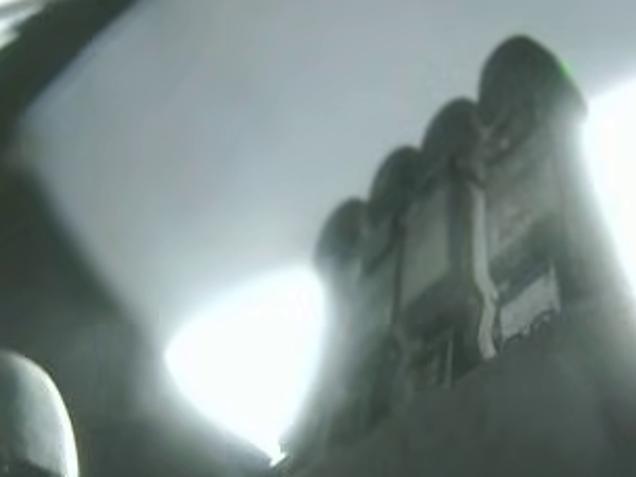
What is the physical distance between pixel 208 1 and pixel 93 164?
0.564ft

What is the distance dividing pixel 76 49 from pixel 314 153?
0.643 feet

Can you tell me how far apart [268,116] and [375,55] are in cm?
8.5

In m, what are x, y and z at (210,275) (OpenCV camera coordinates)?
(-0.081, 0.028, 0.522)

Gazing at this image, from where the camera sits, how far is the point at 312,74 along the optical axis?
16.11 inches

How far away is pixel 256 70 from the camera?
0.428 metres

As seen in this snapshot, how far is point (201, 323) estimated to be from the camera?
1.808 feet

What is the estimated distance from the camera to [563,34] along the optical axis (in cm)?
33.0

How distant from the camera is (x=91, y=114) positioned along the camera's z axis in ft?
1.696

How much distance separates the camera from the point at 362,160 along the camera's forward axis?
0.414m

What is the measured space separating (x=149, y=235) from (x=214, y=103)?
13.3 cm

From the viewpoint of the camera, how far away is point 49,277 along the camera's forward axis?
63.0 cm

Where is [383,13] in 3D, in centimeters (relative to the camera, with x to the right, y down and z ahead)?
(3.4, -11.5, 37.2)

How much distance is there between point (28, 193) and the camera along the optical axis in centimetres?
59.6

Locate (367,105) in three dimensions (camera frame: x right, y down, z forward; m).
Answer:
(0.028, -0.074, 0.398)

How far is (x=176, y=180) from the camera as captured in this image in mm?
500
